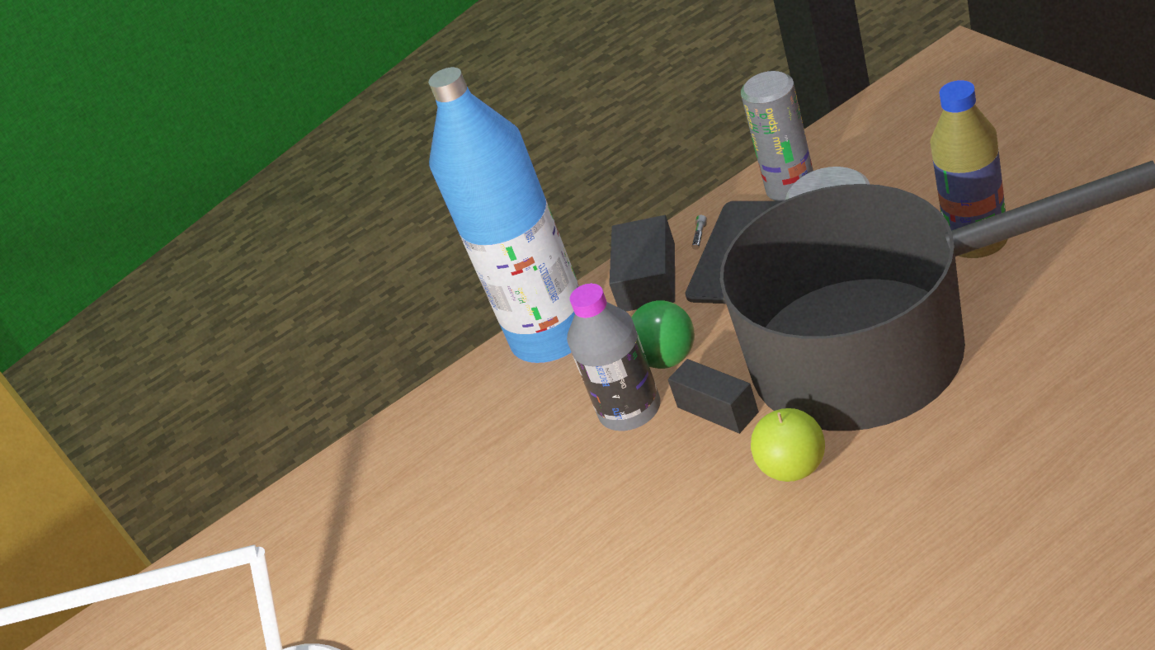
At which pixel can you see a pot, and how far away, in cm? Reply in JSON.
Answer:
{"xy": [865, 283], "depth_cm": 132.1}

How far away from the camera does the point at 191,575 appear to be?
39.54 inches

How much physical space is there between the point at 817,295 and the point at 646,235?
19.2 centimetres

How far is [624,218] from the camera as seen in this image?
121.46 inches

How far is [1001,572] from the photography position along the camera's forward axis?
41.35 inches

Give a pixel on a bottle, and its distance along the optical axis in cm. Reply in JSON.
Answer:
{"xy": [502, 219], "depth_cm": 126.2}

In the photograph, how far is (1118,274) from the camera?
4.069 feet

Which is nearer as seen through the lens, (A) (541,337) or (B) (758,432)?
(B) (758,432)

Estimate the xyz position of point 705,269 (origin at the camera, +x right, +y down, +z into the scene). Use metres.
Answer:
(0.129, -0.056, 1.398)

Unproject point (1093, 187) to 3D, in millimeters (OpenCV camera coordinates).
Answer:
(420, -112, 1130)

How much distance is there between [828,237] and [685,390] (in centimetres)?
20.4

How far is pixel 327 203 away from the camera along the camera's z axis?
349.0cm

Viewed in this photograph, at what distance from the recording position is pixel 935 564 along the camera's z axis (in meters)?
1.072

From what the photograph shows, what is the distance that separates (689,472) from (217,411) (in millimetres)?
1989

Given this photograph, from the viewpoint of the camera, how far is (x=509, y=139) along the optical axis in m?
1.239

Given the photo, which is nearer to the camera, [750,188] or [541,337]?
[541,337]

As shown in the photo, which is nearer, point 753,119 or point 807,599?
point 807,599

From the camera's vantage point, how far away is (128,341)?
3.295 m

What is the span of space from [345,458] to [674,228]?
42.1 cm
